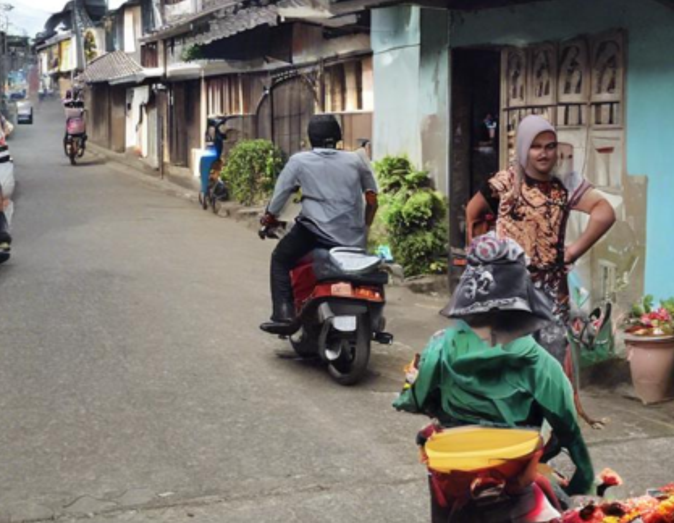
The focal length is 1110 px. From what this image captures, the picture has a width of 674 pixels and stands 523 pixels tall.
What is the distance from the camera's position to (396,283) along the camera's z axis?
500 inches

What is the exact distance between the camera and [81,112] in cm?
3529

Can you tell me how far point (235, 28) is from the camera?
18434 millimetres

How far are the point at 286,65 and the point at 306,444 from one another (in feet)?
44.9

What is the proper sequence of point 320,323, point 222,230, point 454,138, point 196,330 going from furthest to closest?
point 222,230
point 454,138
point 196,330
point 320,323

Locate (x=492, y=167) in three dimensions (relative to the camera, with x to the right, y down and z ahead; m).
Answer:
(1.75, -1.07, 12.45)

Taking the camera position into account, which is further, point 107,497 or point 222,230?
point 222,230

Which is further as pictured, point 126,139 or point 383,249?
point 126,139

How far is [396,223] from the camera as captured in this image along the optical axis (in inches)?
488

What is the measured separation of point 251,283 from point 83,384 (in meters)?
4.81

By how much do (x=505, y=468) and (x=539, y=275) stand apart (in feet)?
9.63

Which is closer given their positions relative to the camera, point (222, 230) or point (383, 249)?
point (383, 249)

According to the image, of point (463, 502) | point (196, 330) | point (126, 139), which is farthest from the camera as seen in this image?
point (126, 139)

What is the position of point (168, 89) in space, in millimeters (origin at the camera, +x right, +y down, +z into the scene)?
(-4747, -4893, 32331)

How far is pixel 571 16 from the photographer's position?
9.72 metres

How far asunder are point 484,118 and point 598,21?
10.4ft

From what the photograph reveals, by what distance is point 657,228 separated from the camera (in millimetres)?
8709

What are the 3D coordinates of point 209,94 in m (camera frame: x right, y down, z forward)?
(-3.12, -4.11, 27.87)

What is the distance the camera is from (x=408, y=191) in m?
12.7

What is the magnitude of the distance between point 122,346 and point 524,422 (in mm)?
5815

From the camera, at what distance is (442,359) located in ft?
11.6

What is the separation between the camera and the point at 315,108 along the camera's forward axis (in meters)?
18.0

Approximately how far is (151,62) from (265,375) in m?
31.1
